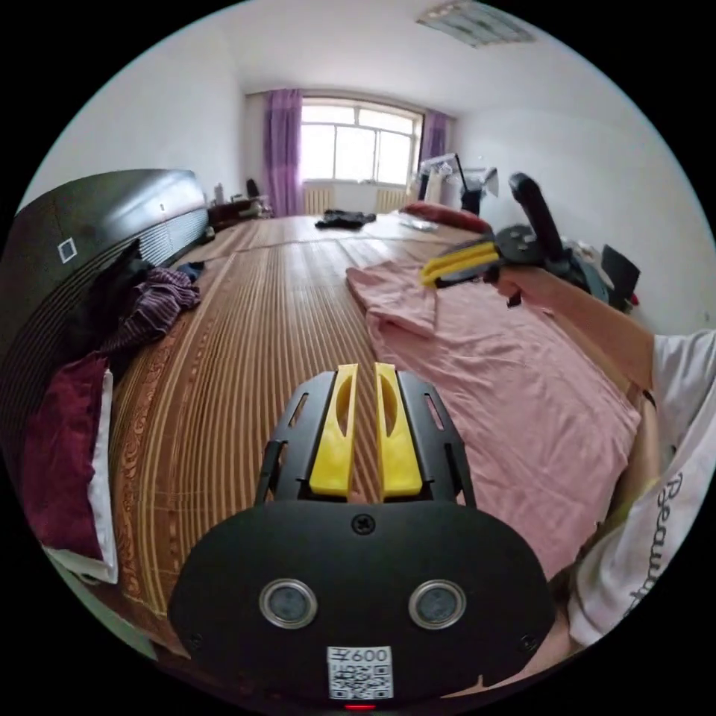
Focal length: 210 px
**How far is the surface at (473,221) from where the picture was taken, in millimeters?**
1499mm.

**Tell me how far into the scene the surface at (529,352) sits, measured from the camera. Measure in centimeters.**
43.0cm.

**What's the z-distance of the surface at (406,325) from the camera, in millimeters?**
430mm.

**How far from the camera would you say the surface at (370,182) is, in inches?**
132.8in.

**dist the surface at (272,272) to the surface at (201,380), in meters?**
0.461m.

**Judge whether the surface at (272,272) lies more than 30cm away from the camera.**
Yes.

